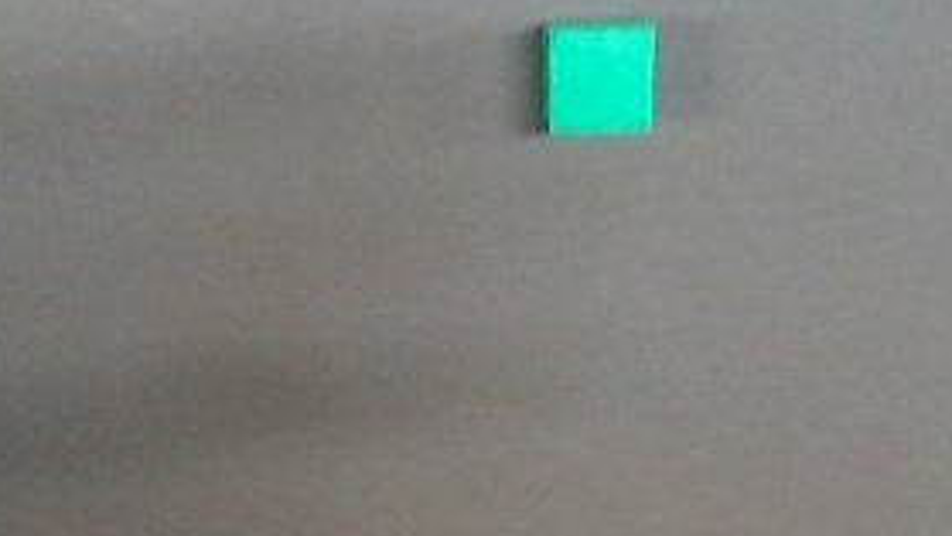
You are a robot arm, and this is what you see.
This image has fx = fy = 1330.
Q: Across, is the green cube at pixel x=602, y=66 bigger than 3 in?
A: Nope
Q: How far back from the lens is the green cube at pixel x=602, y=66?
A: 44.5 cm
